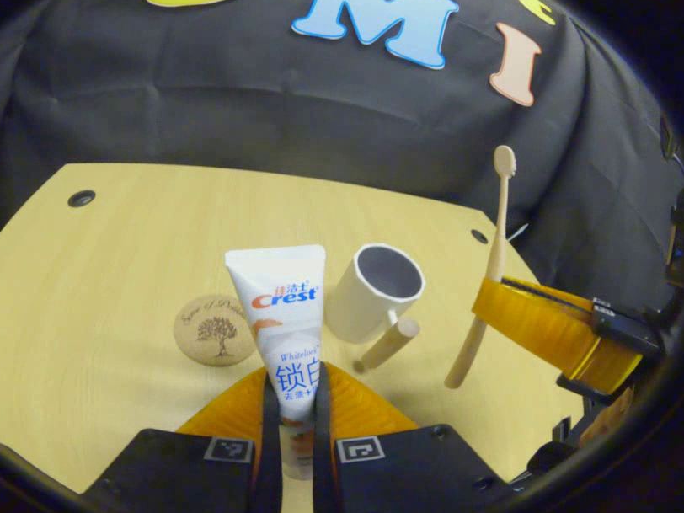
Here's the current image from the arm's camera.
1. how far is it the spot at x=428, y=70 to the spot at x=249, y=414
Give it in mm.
roughly 823 millimeters
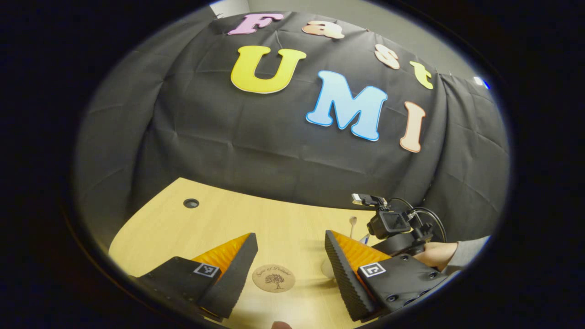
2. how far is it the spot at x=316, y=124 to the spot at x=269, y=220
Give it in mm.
roughly 549 millimeters
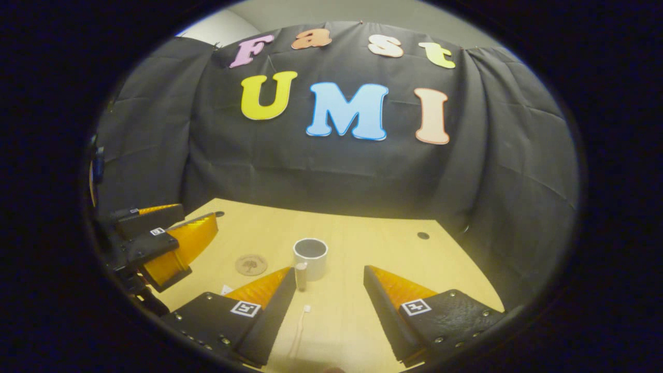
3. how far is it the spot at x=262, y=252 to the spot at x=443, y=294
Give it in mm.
roughly 465 millimeters
